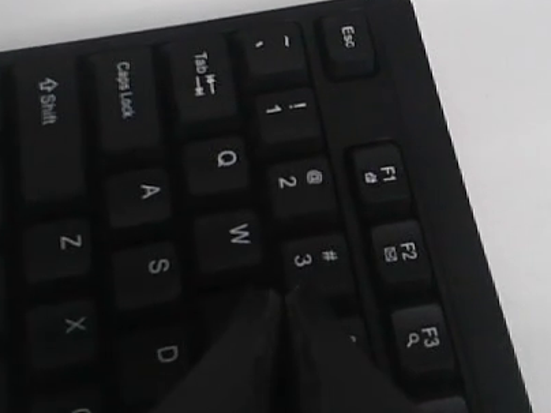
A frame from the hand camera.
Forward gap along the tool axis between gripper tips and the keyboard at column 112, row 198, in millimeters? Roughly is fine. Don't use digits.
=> Forty-six millimetres
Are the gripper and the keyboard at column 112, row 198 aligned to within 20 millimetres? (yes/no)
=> No
